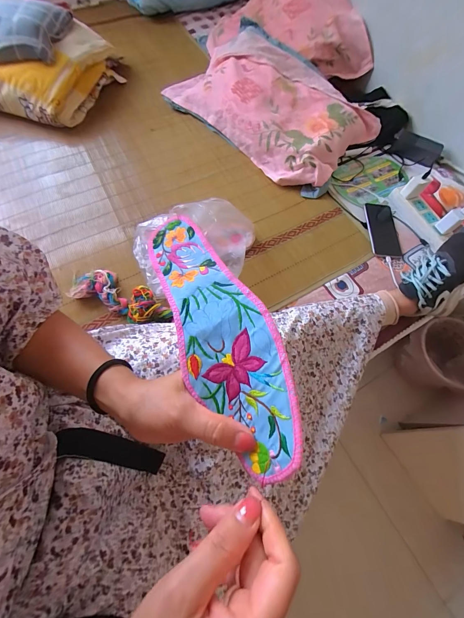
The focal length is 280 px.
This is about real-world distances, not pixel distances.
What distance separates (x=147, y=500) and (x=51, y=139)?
3.197ft

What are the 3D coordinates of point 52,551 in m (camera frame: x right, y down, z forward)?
(-0.179, 0.241, 0.302)

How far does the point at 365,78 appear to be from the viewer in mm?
829

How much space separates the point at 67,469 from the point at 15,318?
17.4 centimetres

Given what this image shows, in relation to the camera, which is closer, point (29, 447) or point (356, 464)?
point (29, 447)

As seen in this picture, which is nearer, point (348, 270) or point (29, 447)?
point (29, 447)

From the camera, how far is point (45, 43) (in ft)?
2.30

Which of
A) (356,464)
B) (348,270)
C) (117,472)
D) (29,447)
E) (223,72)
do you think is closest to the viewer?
(29,447)

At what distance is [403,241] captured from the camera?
67.6 cm

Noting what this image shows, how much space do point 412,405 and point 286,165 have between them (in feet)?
3.40

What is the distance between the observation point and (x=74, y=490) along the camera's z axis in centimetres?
31.6

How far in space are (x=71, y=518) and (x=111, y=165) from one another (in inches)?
30.89

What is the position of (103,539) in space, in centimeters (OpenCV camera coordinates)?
(-16.0, 28.6, 37.6)

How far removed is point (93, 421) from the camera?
14.46 inches

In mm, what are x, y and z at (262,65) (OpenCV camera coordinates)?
(87, -685, 724)

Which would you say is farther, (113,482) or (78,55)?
(78,55)

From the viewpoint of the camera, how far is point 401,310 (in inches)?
21.40

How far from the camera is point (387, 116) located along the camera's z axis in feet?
2.63

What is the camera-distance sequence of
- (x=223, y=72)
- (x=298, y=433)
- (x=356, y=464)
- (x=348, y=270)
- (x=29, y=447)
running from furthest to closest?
(x=356, y=464) > (x=223, y=72) > (x=348, y=270) > (x=29, y=447) > (x=298, y=433)

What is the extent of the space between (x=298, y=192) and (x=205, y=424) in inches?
26.55

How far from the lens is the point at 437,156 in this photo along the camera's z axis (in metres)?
0.73

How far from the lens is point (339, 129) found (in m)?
0.69

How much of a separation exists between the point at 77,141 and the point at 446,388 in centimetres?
150.7
